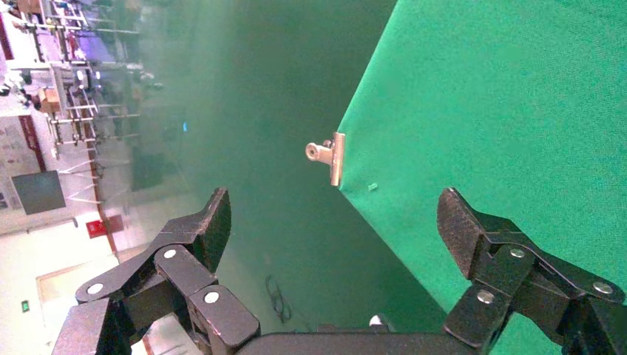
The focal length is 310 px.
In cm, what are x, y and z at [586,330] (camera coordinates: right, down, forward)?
(7.3, 4.0, 8.6)

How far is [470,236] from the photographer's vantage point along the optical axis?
124 millimetres

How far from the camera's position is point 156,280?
99 millimetres

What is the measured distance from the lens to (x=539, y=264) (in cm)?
10.4

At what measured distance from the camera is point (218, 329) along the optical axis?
7.6cm

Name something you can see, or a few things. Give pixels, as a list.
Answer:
- metal clip (328, 155)

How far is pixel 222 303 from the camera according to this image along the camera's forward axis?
84mm

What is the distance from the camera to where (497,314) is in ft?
0.261

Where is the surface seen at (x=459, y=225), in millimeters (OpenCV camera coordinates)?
(64, 21, 134)

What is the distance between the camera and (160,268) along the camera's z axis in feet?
0.328

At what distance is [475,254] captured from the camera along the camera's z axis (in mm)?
122

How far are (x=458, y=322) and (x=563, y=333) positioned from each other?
0.045m

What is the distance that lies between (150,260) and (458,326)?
0.307ft
